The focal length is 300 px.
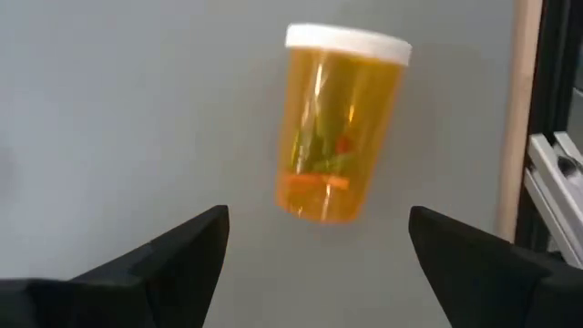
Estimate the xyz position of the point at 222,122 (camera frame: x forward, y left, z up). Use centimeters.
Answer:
(13.3, 3.2, 2.0)

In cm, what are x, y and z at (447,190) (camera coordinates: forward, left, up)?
(14.9, -7.8, -1.2)

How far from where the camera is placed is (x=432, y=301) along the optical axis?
0.167 meters

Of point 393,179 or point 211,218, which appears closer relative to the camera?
point 211,218

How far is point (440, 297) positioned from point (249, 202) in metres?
0.089

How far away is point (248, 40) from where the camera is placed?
124 mm

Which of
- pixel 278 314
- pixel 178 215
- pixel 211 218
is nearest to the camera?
pixel 211 218

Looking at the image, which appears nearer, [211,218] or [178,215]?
[211,218]

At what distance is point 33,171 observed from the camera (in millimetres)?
134

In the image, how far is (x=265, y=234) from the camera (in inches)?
5.90

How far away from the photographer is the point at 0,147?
0.428 ft

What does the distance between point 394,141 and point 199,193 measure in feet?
0.318

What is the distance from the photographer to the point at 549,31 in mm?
130

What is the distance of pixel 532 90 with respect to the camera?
13.8cm

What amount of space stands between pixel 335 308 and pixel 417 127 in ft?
0.354

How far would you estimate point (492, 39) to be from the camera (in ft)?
0.427

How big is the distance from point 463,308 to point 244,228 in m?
0.099
